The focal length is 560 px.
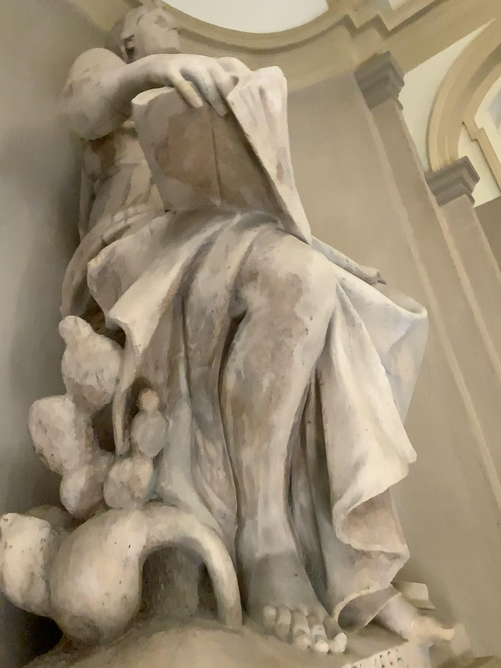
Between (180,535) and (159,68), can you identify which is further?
(159,68)

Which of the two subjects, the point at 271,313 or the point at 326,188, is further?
the point at 326,188

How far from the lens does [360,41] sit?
4.30 metres

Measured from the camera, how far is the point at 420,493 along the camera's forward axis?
2.93 m

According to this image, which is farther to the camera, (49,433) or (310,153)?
(310,153)

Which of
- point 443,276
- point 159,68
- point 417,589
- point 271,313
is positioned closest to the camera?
point 271,313

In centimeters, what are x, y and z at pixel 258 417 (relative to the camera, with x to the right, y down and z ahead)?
(2, 23, 149)

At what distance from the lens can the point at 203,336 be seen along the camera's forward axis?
1.50 meters

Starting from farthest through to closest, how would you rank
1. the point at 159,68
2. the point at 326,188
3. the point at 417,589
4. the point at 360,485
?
1. the point at 326,188
2. the point at 417,589
3. the point at 159,68
4. the point at 360,485

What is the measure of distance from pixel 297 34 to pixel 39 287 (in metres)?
3.11

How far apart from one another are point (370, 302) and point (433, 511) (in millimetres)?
1669

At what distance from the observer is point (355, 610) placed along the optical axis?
1585 mm

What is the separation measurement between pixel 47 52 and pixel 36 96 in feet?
1.32

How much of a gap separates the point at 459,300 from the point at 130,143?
217cm

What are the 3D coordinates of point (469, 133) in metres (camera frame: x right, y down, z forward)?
(1.57, -1.43, 4.01)

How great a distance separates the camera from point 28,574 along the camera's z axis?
4.71 ft

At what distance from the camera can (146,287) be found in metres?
1.44

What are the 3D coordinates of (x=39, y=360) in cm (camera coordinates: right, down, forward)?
(-82, 11, 217)

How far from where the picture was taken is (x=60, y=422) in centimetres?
149

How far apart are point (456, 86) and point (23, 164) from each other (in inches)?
124

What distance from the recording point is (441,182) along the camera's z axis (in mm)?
3818

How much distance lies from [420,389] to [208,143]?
204 centimetres

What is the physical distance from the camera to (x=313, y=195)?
12.7 feet
